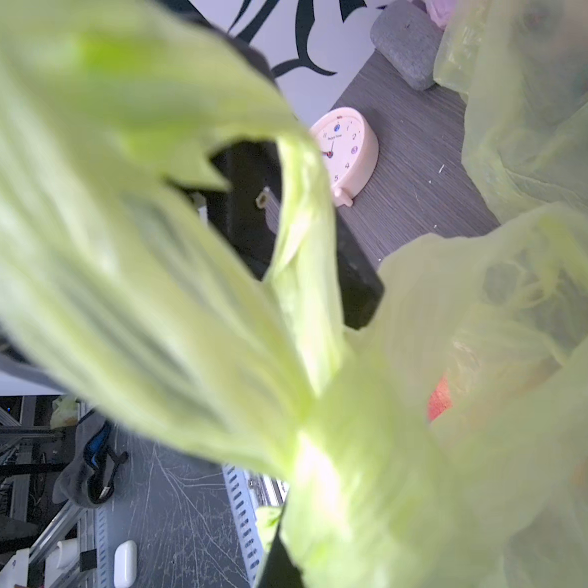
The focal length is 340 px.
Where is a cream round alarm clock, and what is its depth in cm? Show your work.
Position in the image: (344, 136)
Opposite edges: (335, 109), (361, 188)
Span in pixels = sqrt((361 - 335)**2 + (188 - 109)**2) = 83 px
Real span ~ 11.9 cm
Depth = focal length * real span / span in pixels = 340 * 11.9 / 83 = 48.7 cm
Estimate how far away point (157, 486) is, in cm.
56.4
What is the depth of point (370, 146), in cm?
44.1
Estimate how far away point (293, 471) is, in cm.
7.2
